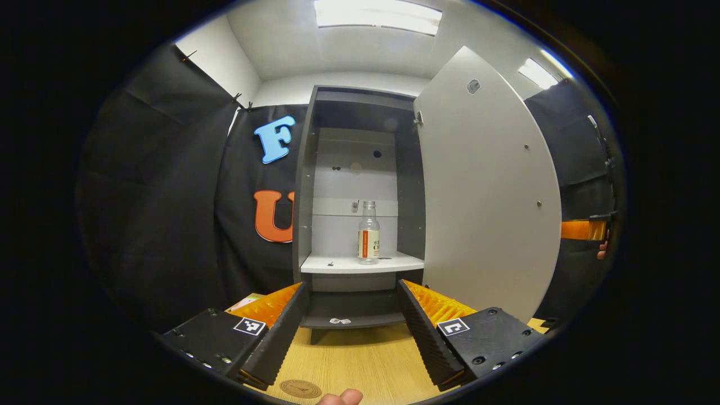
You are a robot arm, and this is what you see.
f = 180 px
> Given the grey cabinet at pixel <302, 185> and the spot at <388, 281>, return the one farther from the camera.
spot at <388, 281>
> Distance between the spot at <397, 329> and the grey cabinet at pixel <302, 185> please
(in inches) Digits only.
25.0
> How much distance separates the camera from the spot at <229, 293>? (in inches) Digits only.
27.7
